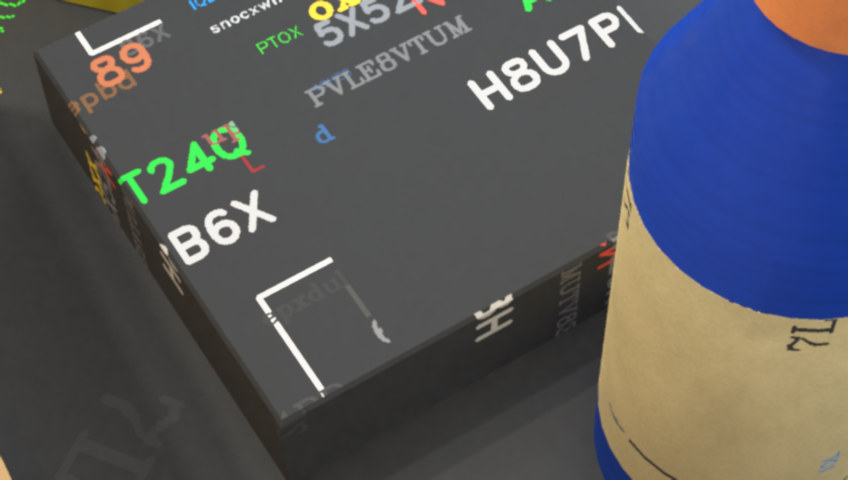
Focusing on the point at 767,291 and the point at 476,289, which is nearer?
the point at 767,291

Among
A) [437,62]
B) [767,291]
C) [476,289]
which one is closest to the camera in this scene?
[767,291]

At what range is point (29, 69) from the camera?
0.446 metres

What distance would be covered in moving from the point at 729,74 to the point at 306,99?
5.61 inches

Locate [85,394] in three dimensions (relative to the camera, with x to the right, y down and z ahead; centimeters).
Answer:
(-6.9, 3.1, 39.9)

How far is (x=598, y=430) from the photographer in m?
0.384

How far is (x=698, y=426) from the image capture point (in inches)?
13.28

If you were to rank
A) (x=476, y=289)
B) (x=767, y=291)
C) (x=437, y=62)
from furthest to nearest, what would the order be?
(x=437, y=62) > (x=476, y=289) > (x=767, y=291)

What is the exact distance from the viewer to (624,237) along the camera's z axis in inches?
12.82

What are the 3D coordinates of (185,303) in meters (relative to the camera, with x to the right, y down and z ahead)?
(-0.048, 0.013, 0.394)

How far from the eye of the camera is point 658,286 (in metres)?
0.315

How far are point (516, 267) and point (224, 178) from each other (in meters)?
0.062

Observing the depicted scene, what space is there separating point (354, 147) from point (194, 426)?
0.065 metres

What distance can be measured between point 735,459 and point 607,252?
0.202ft

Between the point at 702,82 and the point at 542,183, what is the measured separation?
4.30 inches

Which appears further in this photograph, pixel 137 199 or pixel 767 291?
pixel 137 199

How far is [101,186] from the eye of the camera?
418 mm

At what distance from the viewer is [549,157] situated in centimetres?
39.8

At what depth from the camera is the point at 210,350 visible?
15.51 inches

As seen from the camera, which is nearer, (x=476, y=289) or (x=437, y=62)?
(x=476, y=289)

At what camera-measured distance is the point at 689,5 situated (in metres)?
0.454

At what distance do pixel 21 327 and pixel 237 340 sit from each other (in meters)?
0.058

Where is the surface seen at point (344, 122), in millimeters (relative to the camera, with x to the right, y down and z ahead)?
(-16, -24, 403)
